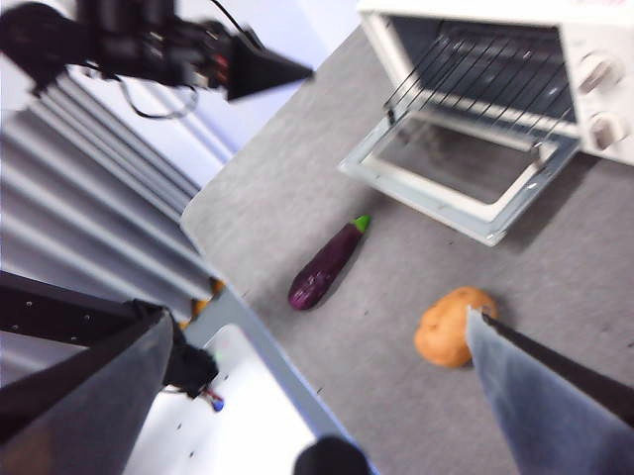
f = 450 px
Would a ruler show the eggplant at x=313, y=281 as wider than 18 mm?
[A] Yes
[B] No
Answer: A
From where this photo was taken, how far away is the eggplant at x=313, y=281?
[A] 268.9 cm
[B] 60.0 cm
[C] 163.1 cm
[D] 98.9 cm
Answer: B
